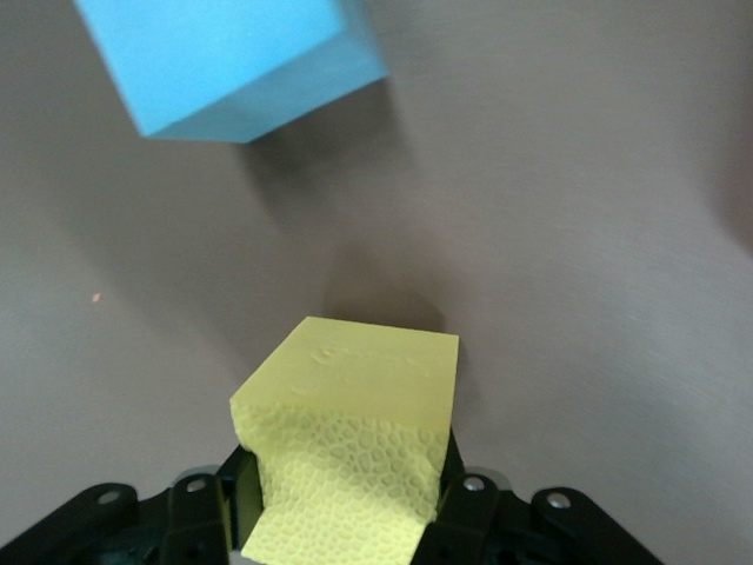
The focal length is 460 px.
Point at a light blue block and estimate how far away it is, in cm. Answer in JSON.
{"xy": [202, 70], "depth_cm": 11.0}
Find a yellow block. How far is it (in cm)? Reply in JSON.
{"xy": [344, 414], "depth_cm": 12.2}
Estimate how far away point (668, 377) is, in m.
0.170
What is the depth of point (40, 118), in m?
0.185
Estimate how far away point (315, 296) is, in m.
0.186
